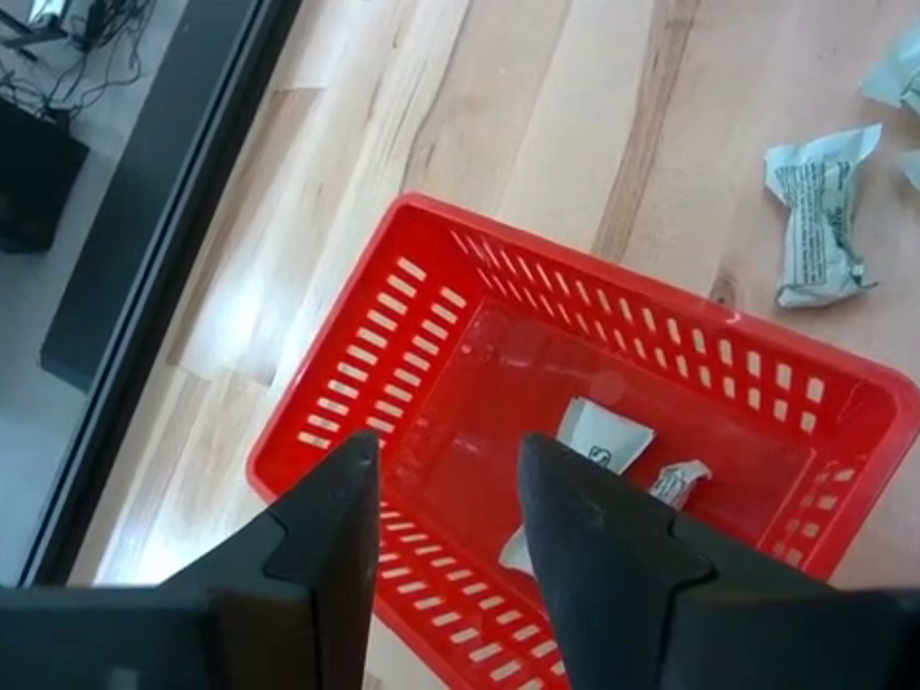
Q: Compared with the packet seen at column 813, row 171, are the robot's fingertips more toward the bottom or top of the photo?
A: bottom
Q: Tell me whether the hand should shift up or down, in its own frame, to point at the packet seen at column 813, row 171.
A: up
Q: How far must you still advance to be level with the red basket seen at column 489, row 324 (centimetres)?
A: 12.9 cm
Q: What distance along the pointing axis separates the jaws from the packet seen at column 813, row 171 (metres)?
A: 0.096 m
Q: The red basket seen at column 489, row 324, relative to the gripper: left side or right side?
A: right
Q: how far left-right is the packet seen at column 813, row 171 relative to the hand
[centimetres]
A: 11.5 cm to the right
